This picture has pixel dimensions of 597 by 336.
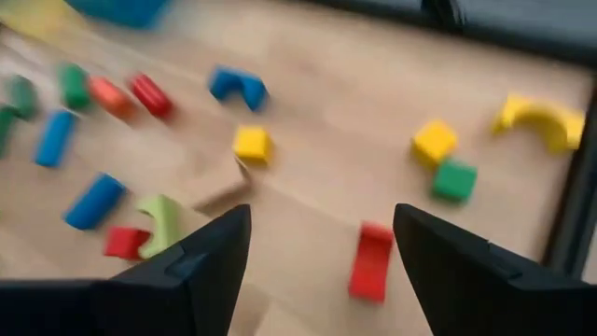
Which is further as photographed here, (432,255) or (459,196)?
(459,196)

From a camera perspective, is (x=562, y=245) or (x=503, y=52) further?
(x=503, y=52)

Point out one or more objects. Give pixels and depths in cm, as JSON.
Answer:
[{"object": "green cube", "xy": [455, 179], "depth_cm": 26.1}, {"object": "yellow cube", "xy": [436, 141], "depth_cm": 27.8}, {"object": "red block", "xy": [371, 261], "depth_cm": 26.7}]

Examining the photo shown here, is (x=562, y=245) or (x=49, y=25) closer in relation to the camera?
(x=562, y=245)

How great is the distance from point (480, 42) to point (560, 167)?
152mm

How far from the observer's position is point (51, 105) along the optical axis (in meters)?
0.428

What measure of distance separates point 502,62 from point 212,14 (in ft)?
1.207

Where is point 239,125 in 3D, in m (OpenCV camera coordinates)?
(-0.070, -0.050, 0.353)

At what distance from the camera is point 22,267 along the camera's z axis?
0.350 metres

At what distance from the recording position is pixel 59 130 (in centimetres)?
39.0

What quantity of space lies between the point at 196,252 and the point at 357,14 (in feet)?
1.248

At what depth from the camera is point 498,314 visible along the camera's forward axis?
6.4 cm

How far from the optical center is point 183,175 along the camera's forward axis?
0.347m

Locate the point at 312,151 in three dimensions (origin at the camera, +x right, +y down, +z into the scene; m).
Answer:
(0.015, -0.018, 0.324)

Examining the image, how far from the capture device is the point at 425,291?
94mm

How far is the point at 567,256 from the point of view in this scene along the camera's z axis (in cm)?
24.1

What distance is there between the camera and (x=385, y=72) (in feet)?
1.106
